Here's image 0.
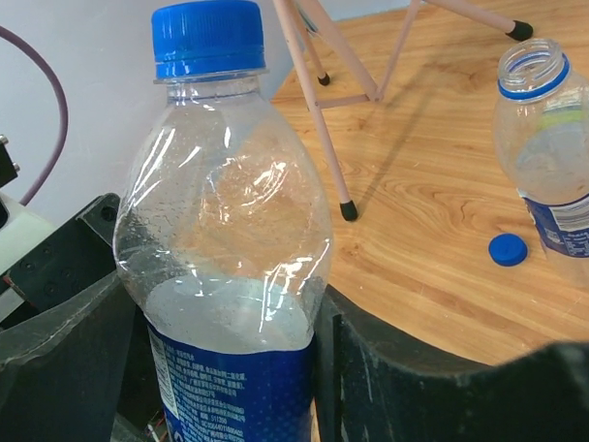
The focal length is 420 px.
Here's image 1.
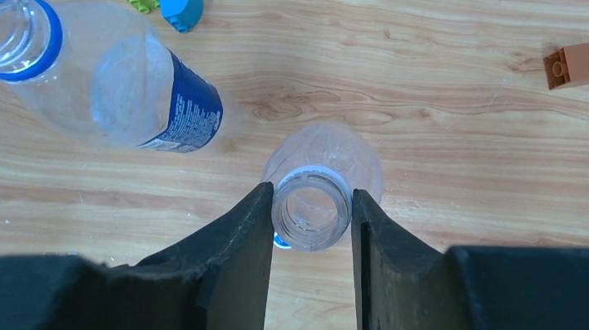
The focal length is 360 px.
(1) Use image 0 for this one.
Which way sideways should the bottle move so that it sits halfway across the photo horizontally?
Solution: left
